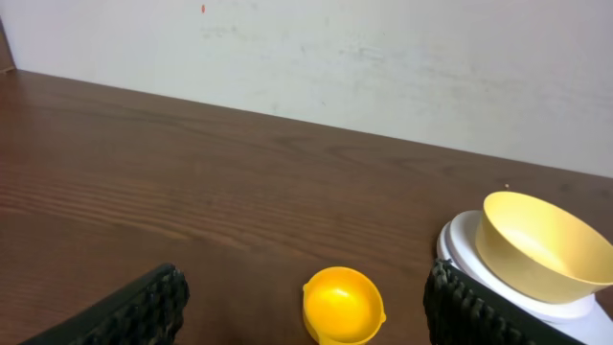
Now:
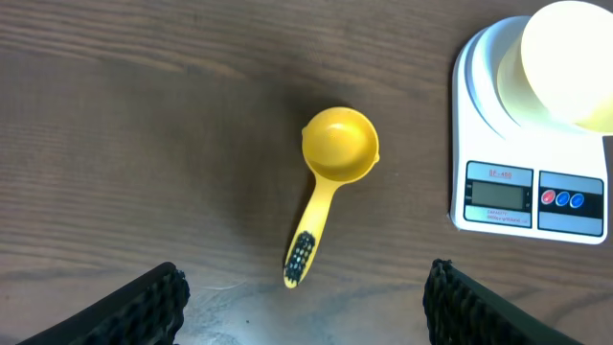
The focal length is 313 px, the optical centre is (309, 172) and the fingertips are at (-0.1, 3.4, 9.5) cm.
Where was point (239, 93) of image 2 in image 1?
[241, 260]
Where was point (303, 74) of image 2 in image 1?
[301, 248]
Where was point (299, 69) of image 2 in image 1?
[297, 244]
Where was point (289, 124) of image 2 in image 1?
[288, 288]
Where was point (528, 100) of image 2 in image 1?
[509, 256]
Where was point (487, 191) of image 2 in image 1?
out of view
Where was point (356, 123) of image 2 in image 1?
[358, 283]
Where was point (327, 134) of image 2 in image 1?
[328, 300]
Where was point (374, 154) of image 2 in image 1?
[380, 314]
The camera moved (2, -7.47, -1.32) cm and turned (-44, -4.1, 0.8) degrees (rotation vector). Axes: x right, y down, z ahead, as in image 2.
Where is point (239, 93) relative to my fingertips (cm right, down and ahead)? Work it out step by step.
Same point in image 1: (241, 260)
Lens distortion: small
With the camera's turn undone = (241, 260) rotated by (44, 4.1, -0.8) degrees = (260, 5)
Parallax in y = 5 − 93 = -88 px
Pixels from centre = 5 − 172 = -167 px
Depth = (focal length × move down − pixels from centre × move ahead) / parallax = (313 × (-7.47) − (-167) × (-1.32)) / (-88) = (-2338.11 − 220.44) / (-88) = -2558.55 / (-88) = 29.1 cm
Right of the camera = (x − centre x) × depth / focal length = (239 − 309) × 29.1 / 313 = -6.5 cm
Down from the camera = (y − centre y) × depth / focal length = (93 − 172) × 29.1 / 313 = -7.3 cm
Offset = (right, down, depth) − fingertips = (-6.5, -7.3, 29.1) − (-0.1, 3.4, 9.5) = (-6.4, -10.7, 19.6) cm
Would closing now pinch that exact spot? no
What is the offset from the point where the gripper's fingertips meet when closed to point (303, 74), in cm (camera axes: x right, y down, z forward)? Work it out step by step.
Same point in image 1: (301, 248)
Lens distortion: small
With the camera's turn undone = (301, 248) rotated by (44, 4.1, -0.8) degrees = (324, -12)
Parallax in y = -12 − 74 = -86 px
Pixels from centre = -12 − 172 = -184 px
Depth = (focal length × move down − pixels from centre × move ahead) / parallax = (313 × (-7.47) − (-184) × (-1.32)) / (-86) = (-2338.11 − 242.88) / (-86) = -2580.99 / (-86) = 30.0 cm
Right of the camera = (x − centre x) × depth / focal length = (303 − 309) × 30.0 / 313 = -0.6 cm
Down from the camera = (y − centre y) × depth / focal length = (74 − 172) × 30.0 / 313 = -9.4 cm
Offset = (right, down, depth) − fingertips = (-0.6, -9.4, 30.0) − (-0.1, 3.4, 9.5) = (-0.5, -12.8, 20.5) cm
Would closing now pinch that exact spot? no
